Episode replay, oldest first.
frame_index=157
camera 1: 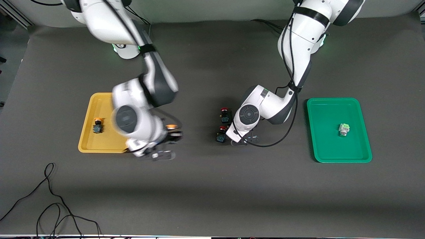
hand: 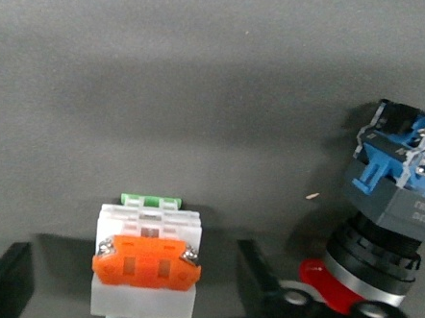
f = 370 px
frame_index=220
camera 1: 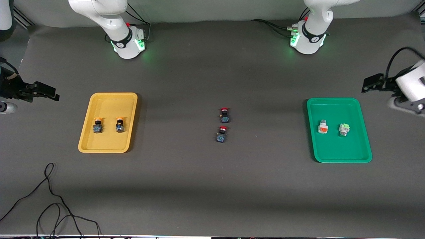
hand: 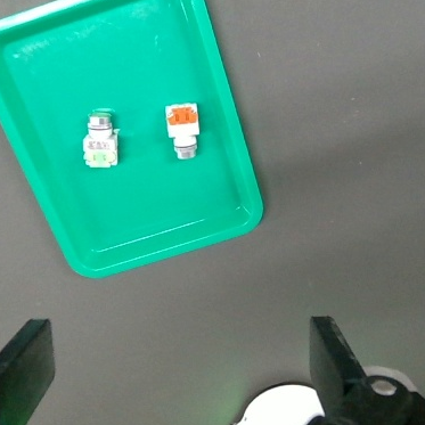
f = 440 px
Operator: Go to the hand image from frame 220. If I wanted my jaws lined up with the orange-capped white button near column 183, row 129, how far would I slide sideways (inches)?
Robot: 0.9 inches left, approximately.
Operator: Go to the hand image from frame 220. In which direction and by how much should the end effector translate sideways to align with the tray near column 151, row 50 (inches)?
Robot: Maybe 2.4 inches left.
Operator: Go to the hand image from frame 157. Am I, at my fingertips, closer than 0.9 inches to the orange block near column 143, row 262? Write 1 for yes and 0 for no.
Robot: 0
